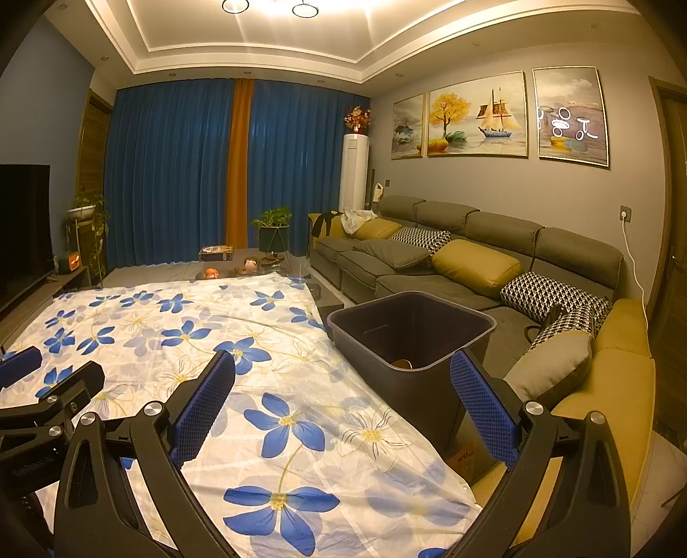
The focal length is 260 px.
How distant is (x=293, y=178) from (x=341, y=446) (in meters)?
3.47

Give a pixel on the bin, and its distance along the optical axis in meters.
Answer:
[412, 339], 0.575 meters

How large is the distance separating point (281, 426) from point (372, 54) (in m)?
3.46

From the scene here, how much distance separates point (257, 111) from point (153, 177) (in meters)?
1.58

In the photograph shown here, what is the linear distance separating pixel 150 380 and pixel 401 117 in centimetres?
347.2

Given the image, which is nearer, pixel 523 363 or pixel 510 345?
pixel 523 363

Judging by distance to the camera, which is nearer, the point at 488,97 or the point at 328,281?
the point at 488,97

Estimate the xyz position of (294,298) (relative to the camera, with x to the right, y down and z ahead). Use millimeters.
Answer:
(-117, 42, 650)

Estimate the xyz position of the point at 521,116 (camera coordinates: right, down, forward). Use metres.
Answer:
(1.429, -1.301, 1.436)

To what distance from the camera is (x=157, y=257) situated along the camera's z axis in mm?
2817

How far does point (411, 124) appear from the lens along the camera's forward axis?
266.3cm

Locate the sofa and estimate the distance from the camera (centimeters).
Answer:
(458,292), 155.6 centimeters

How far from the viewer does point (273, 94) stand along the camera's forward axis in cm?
281.0

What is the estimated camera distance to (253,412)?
293mm

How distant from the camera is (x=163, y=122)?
7.634 ft

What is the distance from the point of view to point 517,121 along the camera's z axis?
4.888 feet

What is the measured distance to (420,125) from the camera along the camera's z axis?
2532 mm

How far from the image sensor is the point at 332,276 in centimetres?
253.6
